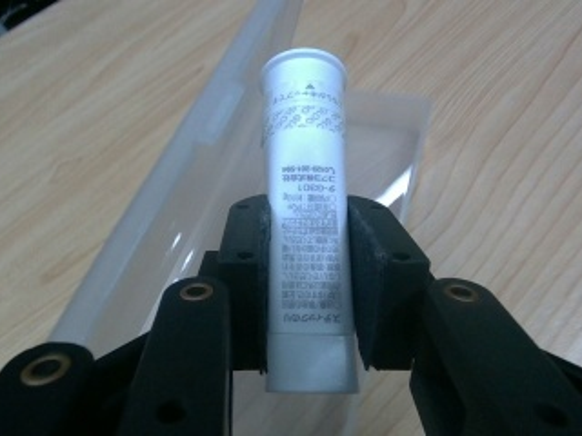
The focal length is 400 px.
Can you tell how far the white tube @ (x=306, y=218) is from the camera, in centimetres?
Looks like 9.8 centimeters.
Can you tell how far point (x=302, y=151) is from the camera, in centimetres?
Looks like 10.6 centimeters.
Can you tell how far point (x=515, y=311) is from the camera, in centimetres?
Looks like 14.2 centimeters.
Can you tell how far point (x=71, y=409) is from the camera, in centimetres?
Looks like 5.1 centimeters.
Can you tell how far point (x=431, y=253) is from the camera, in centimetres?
Looks like 15.8 centimeters.
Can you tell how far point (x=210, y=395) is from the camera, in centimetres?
Looks like 5.1 centimeters.
